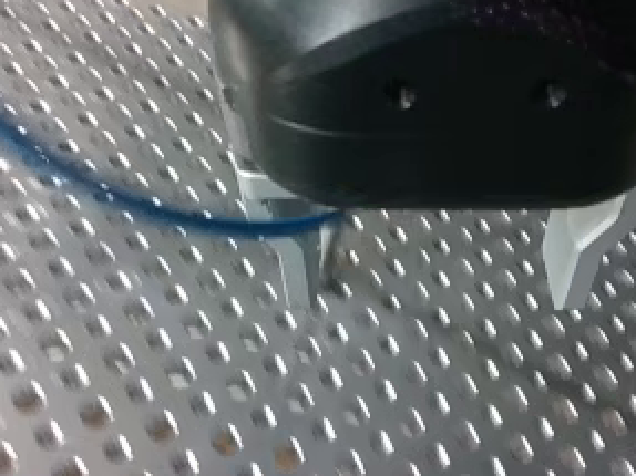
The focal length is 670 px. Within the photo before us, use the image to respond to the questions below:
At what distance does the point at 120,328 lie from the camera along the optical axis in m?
0.237

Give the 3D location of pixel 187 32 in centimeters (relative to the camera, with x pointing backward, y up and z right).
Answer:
(-36.6, 10.8, -6.8)

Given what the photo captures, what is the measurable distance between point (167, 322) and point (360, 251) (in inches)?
3.33

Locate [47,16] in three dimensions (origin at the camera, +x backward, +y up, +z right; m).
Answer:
(-0.349, 0.109, -0.132)

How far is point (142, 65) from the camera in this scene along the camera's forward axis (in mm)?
340

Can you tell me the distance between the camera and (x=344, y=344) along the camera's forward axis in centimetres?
24.9

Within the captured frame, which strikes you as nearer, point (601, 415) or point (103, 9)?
point (601, 415)

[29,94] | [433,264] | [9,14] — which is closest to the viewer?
[433,264]

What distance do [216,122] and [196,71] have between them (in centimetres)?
4.0

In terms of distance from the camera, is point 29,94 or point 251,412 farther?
point 29,94

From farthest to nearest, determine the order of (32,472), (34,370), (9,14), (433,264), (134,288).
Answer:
(9,14) > (433,264) > (134,288) > (34,370) > (32,472)

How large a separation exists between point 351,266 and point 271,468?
92mm

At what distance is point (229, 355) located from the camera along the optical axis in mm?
237

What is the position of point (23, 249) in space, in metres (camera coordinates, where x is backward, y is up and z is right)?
(-0.252, -0.004, -0.104)

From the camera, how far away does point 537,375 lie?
0.256m

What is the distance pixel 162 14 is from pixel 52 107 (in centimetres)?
9.8

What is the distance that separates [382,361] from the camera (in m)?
0.247

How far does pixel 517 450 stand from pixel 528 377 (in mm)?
33

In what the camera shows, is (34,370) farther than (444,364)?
No

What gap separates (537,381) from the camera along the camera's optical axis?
25.4cm

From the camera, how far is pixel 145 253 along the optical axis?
26.0 cm

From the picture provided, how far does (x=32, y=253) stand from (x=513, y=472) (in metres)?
0.186

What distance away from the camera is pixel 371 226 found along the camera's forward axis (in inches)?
11.55
